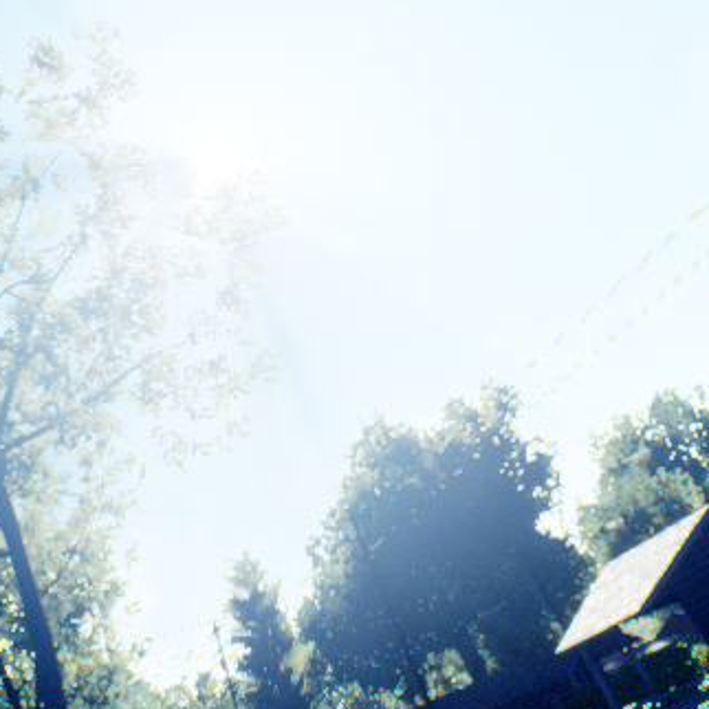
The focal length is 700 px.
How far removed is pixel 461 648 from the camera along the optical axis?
7963cm

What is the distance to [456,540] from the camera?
7041 cm

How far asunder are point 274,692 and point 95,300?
62.7m

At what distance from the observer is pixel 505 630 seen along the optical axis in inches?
3266

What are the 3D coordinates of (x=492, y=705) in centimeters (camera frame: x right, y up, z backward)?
(1039, -2758, -6556)

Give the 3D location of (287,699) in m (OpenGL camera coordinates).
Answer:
(-6.64, -29.28, -68.07)

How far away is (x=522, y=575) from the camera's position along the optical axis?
7517cm

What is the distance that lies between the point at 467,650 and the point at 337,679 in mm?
13380

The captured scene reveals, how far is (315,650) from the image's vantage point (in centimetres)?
8350

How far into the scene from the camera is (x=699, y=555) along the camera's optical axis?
2717cm

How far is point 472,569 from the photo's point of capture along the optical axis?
76437 mm

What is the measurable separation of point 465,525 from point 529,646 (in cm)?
2165

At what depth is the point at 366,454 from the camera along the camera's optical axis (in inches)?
3300

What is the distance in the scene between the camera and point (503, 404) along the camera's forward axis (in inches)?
3165

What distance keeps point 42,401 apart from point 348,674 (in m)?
64.0

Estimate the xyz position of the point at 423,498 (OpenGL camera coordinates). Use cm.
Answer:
(663, -1446, -8079)

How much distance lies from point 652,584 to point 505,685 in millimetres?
47384

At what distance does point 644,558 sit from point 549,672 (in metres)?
41.1
